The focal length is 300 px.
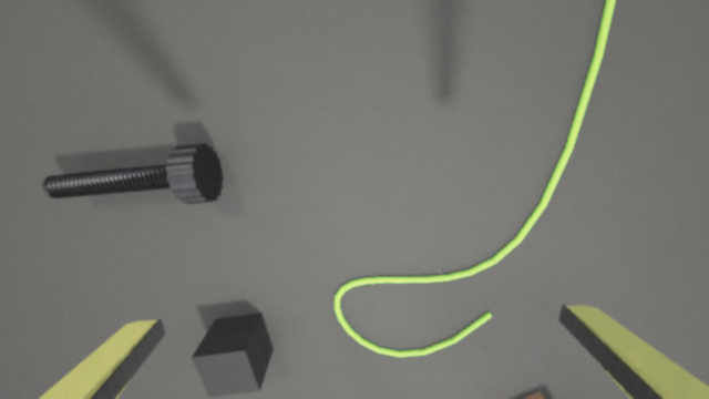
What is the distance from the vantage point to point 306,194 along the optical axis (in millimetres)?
164

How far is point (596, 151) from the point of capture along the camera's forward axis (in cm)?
15.6

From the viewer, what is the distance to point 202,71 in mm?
143

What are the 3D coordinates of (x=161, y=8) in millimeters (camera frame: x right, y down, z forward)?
(-87, -86, 135)

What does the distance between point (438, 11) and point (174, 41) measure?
0.122 metres

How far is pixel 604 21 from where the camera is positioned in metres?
0.134

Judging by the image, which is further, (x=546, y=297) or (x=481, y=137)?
(x=546, y=297)

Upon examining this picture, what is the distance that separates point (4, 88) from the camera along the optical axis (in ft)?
0.480

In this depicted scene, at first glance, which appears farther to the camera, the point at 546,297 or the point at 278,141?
the point at 546,297

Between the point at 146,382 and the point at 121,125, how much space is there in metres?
0.181

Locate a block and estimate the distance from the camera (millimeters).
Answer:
(234, 355), 163 millimeters

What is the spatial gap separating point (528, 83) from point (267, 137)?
132 mm

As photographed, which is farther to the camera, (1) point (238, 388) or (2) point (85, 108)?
(1) point (238, 388)

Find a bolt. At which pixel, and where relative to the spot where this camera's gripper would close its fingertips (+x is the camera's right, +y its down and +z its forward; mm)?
(184, 176), offset (-77, -40, 57)

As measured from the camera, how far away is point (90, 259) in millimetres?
179

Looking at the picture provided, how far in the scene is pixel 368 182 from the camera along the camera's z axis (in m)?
0.162

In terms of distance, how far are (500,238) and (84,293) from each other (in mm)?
256

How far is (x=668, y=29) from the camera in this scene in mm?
137

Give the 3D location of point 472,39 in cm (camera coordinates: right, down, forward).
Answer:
(5.5, -7.4, 13.8)
